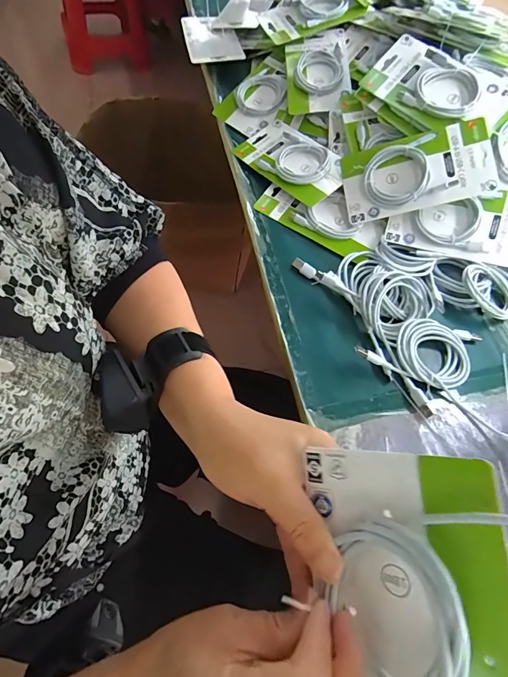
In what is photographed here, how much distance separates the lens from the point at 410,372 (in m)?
0.46

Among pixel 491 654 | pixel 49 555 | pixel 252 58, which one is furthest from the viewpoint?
pixel 252 58

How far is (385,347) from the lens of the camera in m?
0.48

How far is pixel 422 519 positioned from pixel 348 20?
0.77 m

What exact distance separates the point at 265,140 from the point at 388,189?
0.717 ft

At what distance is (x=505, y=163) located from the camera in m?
0.53

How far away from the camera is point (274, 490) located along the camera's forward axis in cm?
23.0

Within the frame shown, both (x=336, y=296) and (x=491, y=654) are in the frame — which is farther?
(x=336, y=296)

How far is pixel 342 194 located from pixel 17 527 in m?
0.53

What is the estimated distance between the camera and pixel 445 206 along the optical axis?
1.736 ft

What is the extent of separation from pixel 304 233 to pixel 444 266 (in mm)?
196

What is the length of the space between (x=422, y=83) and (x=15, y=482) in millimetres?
635

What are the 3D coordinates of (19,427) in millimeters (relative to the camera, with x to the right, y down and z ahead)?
(-123, 46, 198)

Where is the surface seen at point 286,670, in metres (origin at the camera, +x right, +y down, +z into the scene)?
(0.014, 0.147, 0.179)

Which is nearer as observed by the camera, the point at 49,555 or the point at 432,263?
the point at 49,555

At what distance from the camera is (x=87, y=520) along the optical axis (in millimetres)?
305

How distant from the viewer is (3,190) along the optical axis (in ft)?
0.66

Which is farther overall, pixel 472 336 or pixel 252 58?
pixel 252 58

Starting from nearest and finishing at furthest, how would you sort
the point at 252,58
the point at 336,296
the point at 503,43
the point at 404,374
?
1. the point at 404,374
2. the point at 336,296
3. the point at 503,43
4. the point at 252,58

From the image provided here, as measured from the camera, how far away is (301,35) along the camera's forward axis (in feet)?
2.09

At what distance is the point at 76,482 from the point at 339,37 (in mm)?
759

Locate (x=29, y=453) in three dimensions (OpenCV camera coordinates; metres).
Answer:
(-0.143, 0.072, 0.239)

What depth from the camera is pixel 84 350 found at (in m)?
0.25
